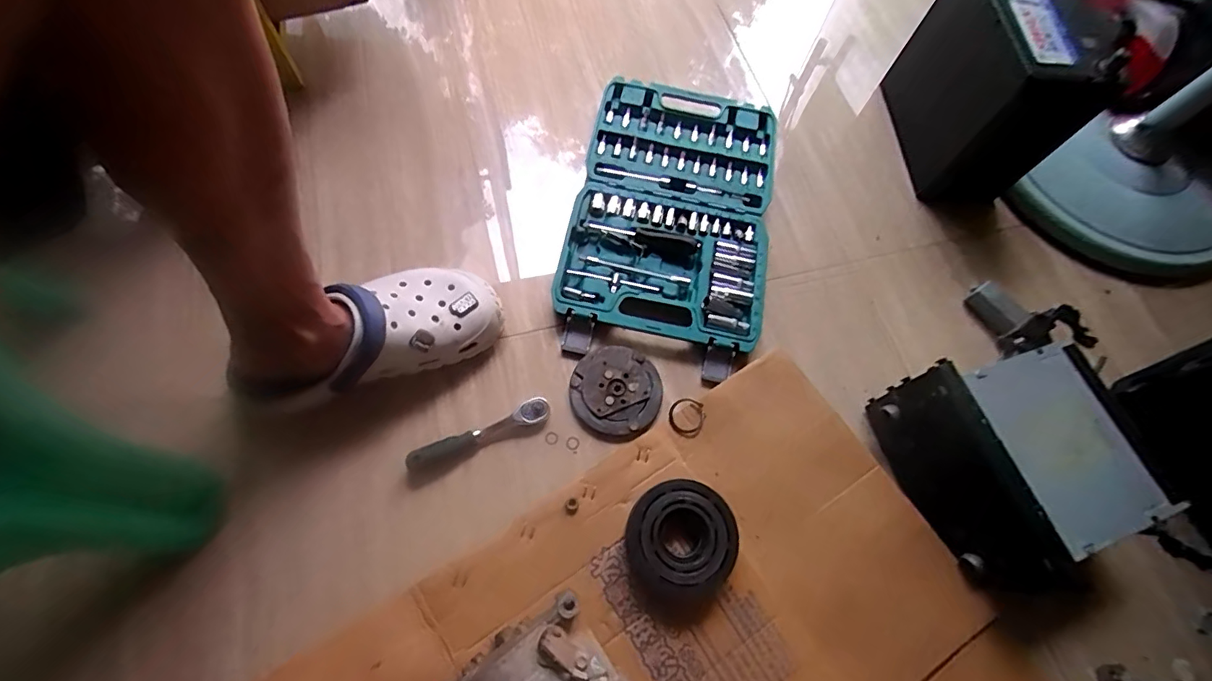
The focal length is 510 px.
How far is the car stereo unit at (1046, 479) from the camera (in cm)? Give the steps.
Edges: (943, 359), (1067, 575)
True size across the view ≈ 24.7 cm
Apparent size = √((1067 - 943)² + (575 - 359)²) = 249 px
Distance from the camera = focal length · true size / apparent size = 510 · 24.7 / 249 = 50.6 cm
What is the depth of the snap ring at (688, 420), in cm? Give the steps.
Edges: (686, 397), (686, 438)
True size across the view ≈ 4.4 cm
Apparent size = 438 - 397 = 41 px
Distance from the camera = focal length · true size / apparent size = 510 · 4.4 / 41 = 54.7 cm
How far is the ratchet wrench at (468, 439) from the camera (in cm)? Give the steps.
Edges: (407, 467), (550, 406)
True size across the view ≈ 16.3 cm
Apparent size = √((550 - 407)² + (467 - 406)²) = 155 px
Distance from the camera = focal length · true size / apparent size = 510 · 16.3 / 155 = 53.6 cm
